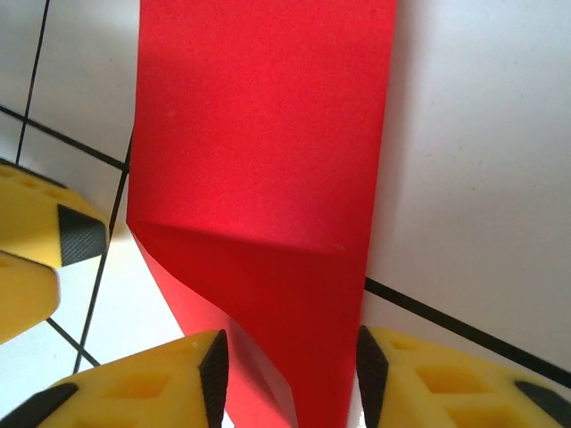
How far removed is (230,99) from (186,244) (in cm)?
5.9

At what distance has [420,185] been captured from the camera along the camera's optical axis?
104 mm

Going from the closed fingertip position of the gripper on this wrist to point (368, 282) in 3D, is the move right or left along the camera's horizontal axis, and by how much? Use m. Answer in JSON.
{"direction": "right", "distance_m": 0.024}

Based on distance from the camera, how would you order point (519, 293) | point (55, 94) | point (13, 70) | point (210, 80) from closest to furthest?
1. point (519, 293)
2. point (210, 80)
3. point (55, 94)
4. point (13, 70)

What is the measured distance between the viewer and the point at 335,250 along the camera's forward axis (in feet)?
0.368

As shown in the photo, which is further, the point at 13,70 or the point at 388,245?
the point at 13,70

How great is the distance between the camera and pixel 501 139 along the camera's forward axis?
0.310ft

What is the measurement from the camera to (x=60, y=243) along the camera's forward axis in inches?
6.07

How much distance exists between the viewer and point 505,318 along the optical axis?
3.70 inches

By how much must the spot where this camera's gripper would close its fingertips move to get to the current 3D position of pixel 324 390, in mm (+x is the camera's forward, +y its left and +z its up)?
(21, -11, -22)

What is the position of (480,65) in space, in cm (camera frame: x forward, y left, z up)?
(9.7, -5.4, 4.2)

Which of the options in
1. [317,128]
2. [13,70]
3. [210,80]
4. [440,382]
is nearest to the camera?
[440,382]

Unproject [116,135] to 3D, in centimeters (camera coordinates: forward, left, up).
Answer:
(17.1, 8.2, 4.0)

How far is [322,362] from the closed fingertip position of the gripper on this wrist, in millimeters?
26

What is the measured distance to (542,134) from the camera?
90 millimetres

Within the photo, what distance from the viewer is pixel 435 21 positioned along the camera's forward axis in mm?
102

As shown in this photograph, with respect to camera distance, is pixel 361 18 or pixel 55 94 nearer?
pixel 361 18

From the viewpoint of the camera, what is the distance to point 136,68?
0.538 ft

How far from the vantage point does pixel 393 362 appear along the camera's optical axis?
7.0 cm

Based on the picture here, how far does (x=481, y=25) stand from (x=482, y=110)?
0.024 meters

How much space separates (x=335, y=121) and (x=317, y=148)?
0.010 metres

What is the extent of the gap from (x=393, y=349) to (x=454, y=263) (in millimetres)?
38

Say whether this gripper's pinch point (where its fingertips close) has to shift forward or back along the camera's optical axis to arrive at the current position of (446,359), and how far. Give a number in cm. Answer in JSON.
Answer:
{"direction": "back", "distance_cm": 2.2}

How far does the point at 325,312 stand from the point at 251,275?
3.0cm

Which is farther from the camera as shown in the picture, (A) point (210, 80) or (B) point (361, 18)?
(A) point (210, 80)

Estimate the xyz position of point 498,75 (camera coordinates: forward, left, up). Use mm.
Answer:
(95, -58, 39)

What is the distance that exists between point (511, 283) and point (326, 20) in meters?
0.097
